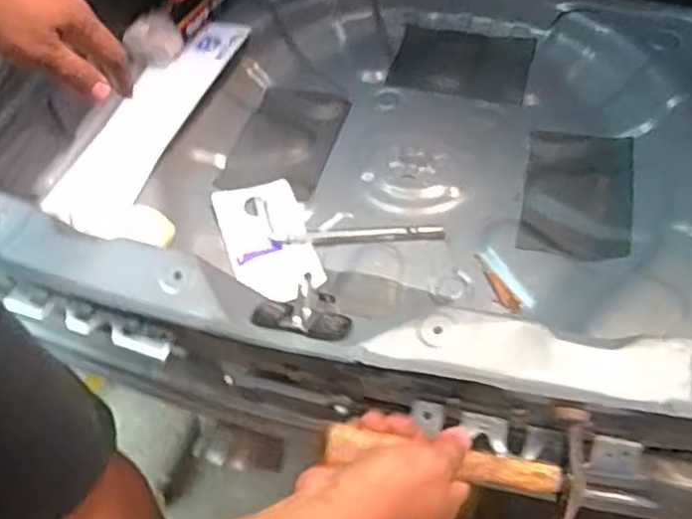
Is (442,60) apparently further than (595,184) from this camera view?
Yes

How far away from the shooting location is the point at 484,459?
1.758 feet

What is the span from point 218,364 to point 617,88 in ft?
2.300

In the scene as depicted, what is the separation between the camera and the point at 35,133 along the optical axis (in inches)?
38.64

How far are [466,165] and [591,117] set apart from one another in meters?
0.205

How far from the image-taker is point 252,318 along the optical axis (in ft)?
2.247

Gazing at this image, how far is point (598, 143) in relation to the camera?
3.264 ft

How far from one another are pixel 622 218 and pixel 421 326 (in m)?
0.413

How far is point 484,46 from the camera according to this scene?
46.13 inches

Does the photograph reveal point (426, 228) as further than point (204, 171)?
No

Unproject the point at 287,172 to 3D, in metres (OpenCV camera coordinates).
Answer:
(-0.087, -0.131, 1.051)

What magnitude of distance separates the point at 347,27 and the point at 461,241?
18.73 inches

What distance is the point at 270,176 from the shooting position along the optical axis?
1048 mm

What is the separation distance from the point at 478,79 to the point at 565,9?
17.3 centimetres

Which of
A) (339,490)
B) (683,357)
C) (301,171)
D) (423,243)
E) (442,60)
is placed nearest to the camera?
(339,490)

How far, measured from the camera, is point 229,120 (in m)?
1.107

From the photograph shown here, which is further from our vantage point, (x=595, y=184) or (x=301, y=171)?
(x=301, y=171)

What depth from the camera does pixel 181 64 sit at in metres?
1.112

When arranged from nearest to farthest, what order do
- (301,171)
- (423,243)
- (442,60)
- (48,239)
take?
(48,239) → (423,243) → (301,171) → (442,60)

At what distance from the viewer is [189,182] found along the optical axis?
1.042 m

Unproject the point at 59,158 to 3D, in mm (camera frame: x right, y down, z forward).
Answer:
(-411, -145, 1023)

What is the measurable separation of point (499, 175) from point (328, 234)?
0.265m

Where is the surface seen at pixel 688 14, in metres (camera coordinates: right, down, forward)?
(0.507, -0.363, 1.002)
